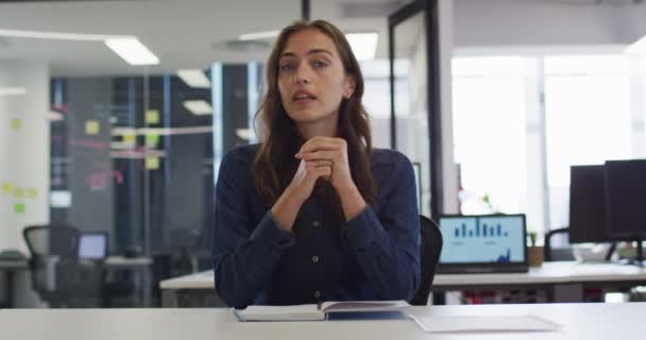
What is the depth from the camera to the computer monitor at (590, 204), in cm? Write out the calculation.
Opposite edges: (587, 165), (590, 242)
Real span across the view ~ 39.4 cm
Span in pixels = sqrt((590 - 587)**2 + (242 - 165)**2) = 77 px
Focal length ~ 790 px
Distance from the camera = focal length * real span / span in pixels = 790 * 39.4 / 77 = 404.2 cm
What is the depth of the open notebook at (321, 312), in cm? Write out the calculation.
Opposite edges: (233, 313), (407, 307)
Real span across the view ~ 35.3 cm
Span in pixels = sqrt((407 - 233)**2 + (313 - 307)**2) = 174 px
Distance from the camera = focal length * real span / span in pixels = 790 * 35.3 / 174 = 160.3 cm
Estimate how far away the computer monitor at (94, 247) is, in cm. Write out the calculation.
Opposite edges: (78, 245), (107, 245)
Real span across the view ~ 29.4 cm
Span in pixels = 107 - 78 = 29 px
Distance from the camera = focal length * real span / span in pixels = 790 * 29.4 / 29 = 800.9 cm
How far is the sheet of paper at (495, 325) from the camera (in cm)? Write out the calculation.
Opposite edges: (416, 324), (558, 324)
Real span across the view ~ 26.8 cm
Span in pixels = 558 - 416 = 142 px
Distance from the camera = focal length * real span / span in pixels = 790 * 26.8 / 142 = 149.1 cm
